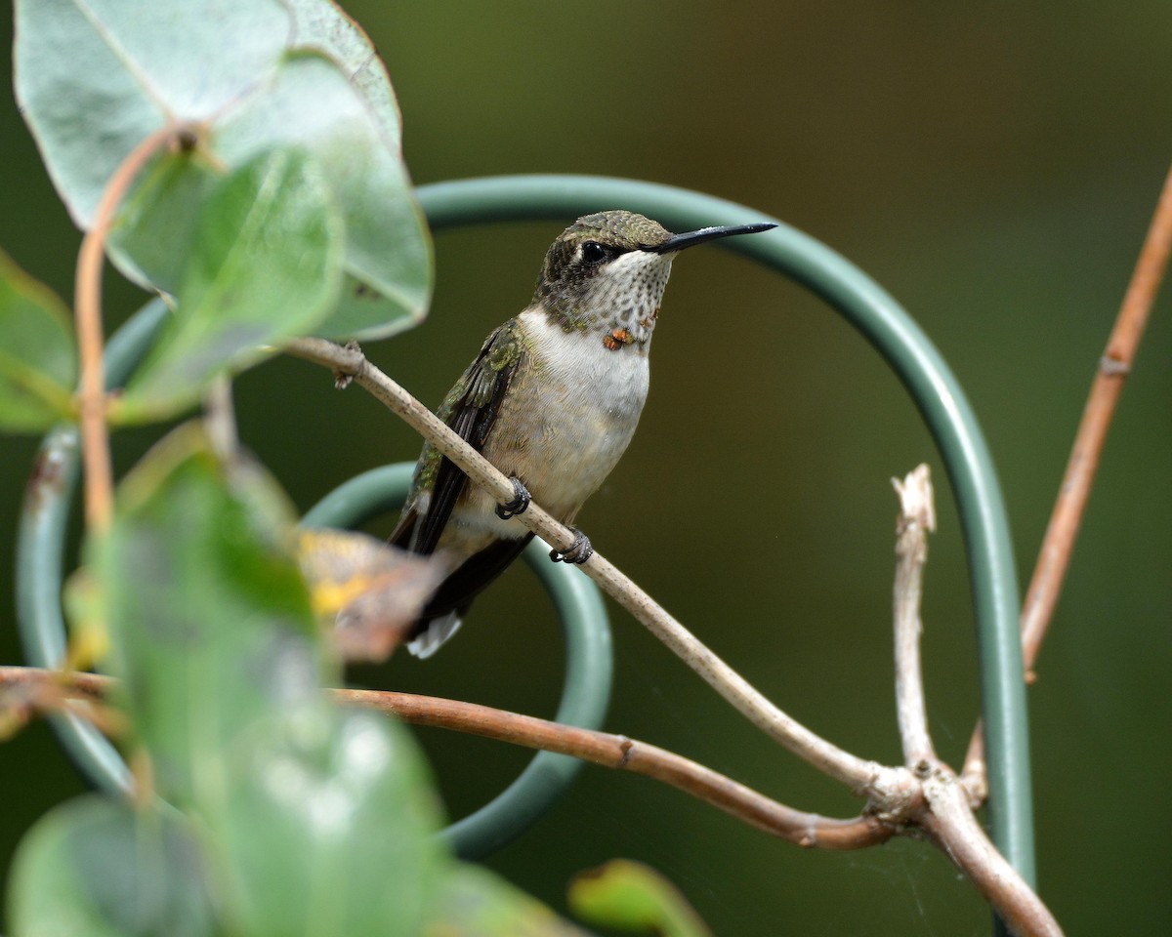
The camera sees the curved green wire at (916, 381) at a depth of 12.7 inches.
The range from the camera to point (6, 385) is 6.3 inches.
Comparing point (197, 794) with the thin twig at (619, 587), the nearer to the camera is point (197, 794).
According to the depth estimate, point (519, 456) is 17.0 inches from the camera.
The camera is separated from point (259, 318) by 6.4 inches.
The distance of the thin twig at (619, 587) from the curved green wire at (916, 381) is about 2.6 inches.
